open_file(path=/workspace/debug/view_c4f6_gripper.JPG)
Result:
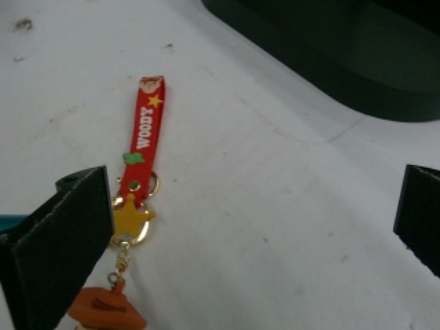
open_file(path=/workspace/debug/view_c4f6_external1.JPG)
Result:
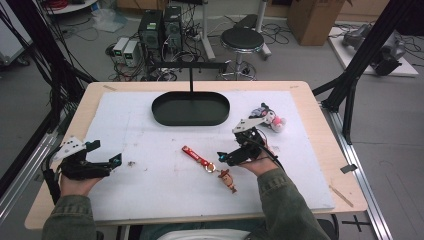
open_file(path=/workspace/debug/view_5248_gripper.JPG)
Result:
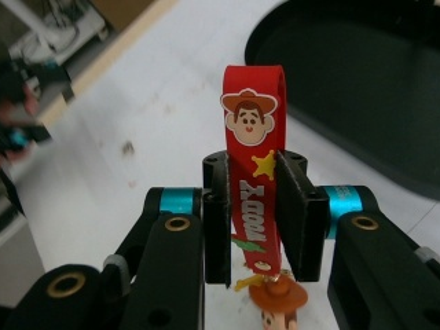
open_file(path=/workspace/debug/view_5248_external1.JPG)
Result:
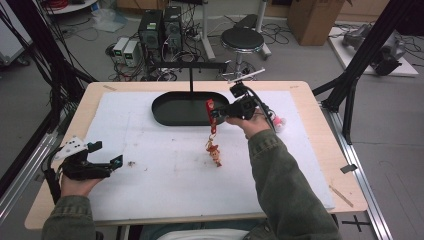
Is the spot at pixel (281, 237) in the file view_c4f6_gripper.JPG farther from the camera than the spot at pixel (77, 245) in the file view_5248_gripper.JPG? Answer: No.
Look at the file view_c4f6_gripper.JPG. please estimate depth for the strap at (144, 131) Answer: Approximately 20.6 cm.
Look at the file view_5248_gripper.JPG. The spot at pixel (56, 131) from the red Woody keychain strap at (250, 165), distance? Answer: Approximately 45.1 cm.
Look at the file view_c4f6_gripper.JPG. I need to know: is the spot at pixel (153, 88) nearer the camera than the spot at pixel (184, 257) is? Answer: No.
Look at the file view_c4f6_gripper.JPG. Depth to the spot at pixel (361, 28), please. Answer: Approximately 27.4 cm.
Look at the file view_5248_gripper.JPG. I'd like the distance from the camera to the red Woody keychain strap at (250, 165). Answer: Approximately 11.6 cm.
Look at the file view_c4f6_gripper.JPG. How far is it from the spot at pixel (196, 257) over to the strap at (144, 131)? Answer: Approximately 9.3 cm.
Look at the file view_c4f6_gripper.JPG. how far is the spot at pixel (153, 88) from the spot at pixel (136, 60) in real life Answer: Approximately 5.8 cm.
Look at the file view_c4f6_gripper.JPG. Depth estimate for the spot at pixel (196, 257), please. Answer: Approximately 16.7 cm.
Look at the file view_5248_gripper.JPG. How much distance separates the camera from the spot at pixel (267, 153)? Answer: Approximately 11.0 cm.
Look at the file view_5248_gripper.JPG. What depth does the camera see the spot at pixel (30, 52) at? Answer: Approximately 201.8 cm.
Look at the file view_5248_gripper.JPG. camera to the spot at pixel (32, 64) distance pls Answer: Approximately 35.9 cm.
